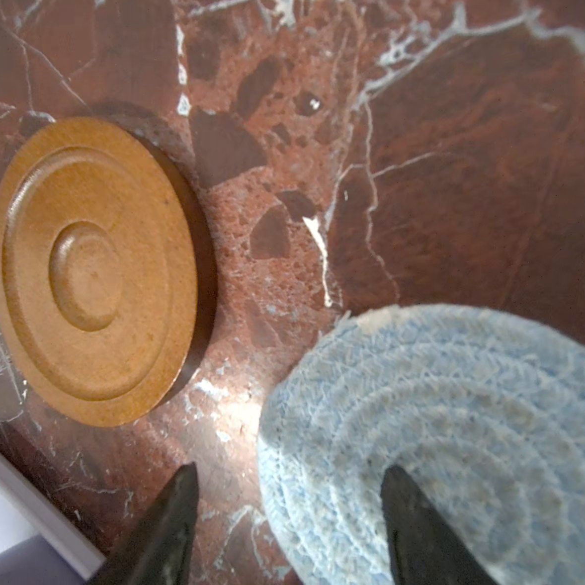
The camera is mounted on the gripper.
What is the depth value of the grey-blue coaster near (492, 442) in cm? Just the number.

8.6

does the gripper need to shift left to line up with the grey-blue coaster near (492, 442)
Return a boolean.

false

